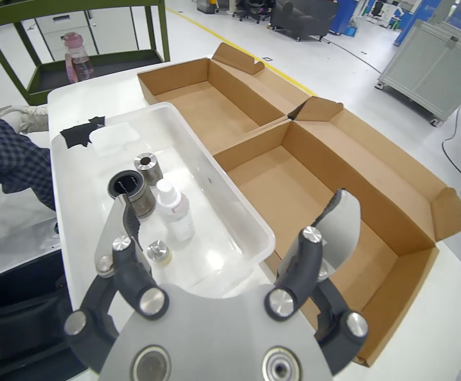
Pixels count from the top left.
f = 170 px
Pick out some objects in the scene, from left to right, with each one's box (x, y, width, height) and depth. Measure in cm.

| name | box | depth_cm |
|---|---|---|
| white drawer cabinet | [36, 7, 102, 54] | 153.3 |
| white plastic bin | [52, 102, 223, 200] | 28.5 |
| pink water bottle | [63, 32, 31, 49] | 80.8 |
| gray metal cabinet | [88, 7, 50, 47] | 155.0 |
| small metal cylinder | [108, 170, 48, 48] | 27.0 |
| small metal cylinder | [134, 153, 29, 33] | 30.6 |
| brown cardboard box | [138, 43, 171, 111] | 49.2 |
| small metal cylinder | [147, 240, 24, 25] | 22.5 |
| clear plastic bottle | [156, 179, 39, 62] | 18.5 |
| brown cardboard box | [214, 97, 247, 269] | 36.3 |
| black armchair | [271, 0, 68, 41] | 270.8 |

